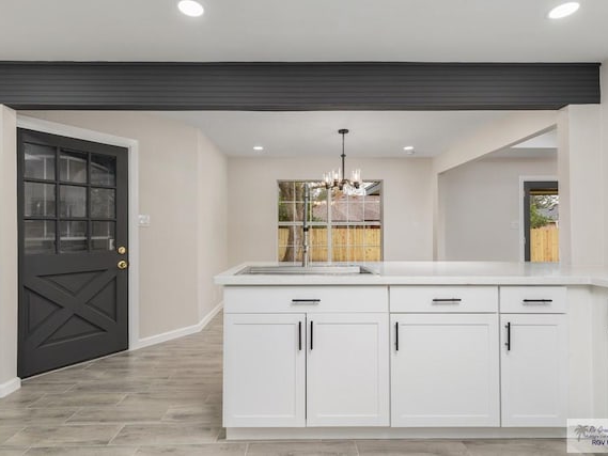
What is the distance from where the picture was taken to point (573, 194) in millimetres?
2821

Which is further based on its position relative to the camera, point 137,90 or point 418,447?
point 137,90

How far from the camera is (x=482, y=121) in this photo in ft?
14.8

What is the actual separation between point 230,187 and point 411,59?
434 cm

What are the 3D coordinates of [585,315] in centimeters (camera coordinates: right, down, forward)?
(150, 47, 213)

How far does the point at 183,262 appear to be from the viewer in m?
4.44

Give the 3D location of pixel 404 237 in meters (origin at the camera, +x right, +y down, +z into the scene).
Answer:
(1.69, 0.16, 6.72)

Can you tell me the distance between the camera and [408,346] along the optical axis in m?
2.14

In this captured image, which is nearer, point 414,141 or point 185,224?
point 185,224

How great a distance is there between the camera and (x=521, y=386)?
83.6 inches

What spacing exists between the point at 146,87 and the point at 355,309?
208 centimetres

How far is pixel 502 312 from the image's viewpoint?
2.13 m

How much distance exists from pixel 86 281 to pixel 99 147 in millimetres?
1222

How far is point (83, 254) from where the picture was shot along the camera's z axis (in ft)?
11.6

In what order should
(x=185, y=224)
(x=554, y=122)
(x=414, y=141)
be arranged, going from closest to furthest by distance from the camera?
(x=554, y=122) → (x=185, y=224) → (x=414, y=141)

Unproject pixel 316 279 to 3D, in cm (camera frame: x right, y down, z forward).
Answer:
(7, 27, 213)

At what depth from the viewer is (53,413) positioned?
2528 mm

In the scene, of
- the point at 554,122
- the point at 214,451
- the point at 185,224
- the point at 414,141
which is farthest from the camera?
the point at 414,141

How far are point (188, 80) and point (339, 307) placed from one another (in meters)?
1.89

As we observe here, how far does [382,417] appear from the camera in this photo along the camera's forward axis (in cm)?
214

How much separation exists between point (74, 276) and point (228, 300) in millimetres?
2074

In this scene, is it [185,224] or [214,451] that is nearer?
[214,451]

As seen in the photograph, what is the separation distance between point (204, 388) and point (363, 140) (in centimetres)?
376
